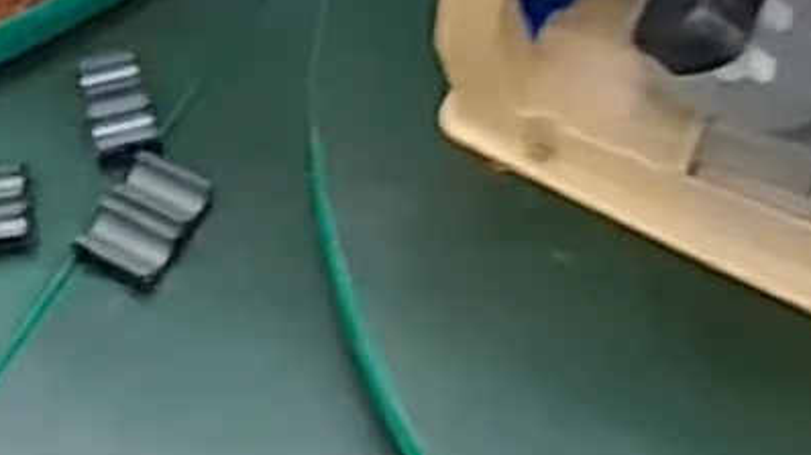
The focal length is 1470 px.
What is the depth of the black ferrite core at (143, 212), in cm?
69.0
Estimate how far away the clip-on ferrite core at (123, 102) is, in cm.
72.4
